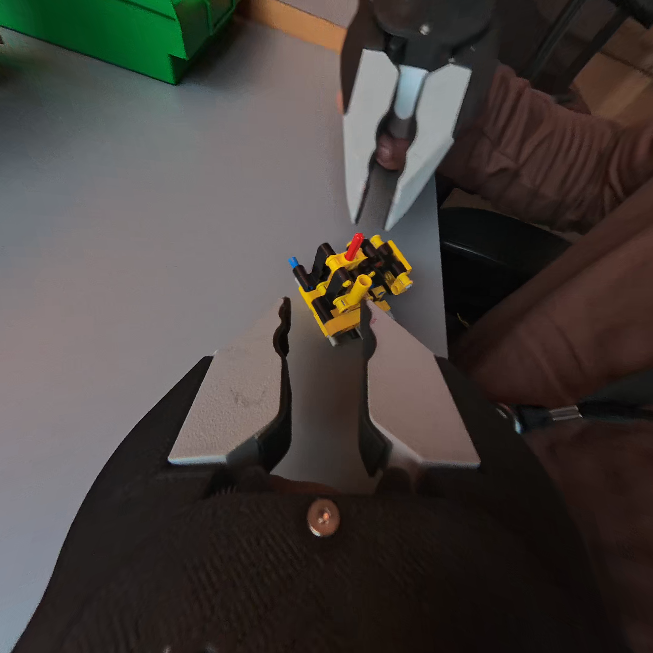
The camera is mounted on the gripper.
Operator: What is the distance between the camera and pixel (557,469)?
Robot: Approximately 17.1 centimetres
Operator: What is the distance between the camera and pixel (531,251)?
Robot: Approximately 35.1 centimetres
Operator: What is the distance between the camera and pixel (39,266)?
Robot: Approximately 15.9 centimetres
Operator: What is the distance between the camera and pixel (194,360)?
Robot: Approximately 15.7 centimetres
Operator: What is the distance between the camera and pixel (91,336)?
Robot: Approximately 14.9 centimetres
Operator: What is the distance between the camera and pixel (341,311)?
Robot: Approximately 15.3 centimetres
